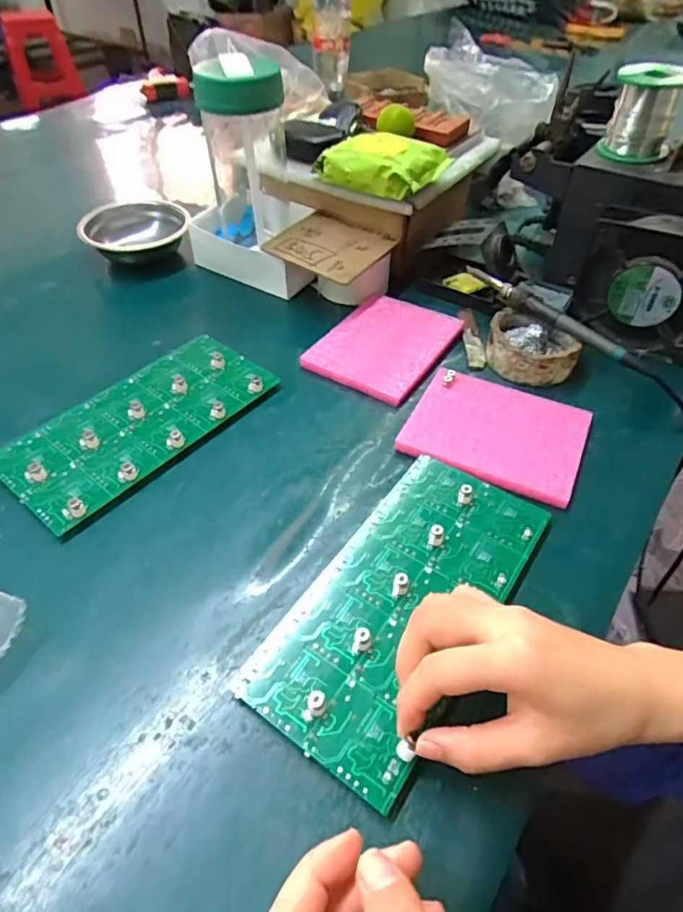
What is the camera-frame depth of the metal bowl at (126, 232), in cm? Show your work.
Edges: (77, 234), (187, 229)
True size across the line of sight ~ 13.3 cm
Apparent size = sqrt((187 - 77)**2 + (234 - 229)**2) = 110 px
Focal length ~ 530 px
Distance from the camera = focal length * true size / apparent size = 530 * 13.3 / 110 = 64.1 cm
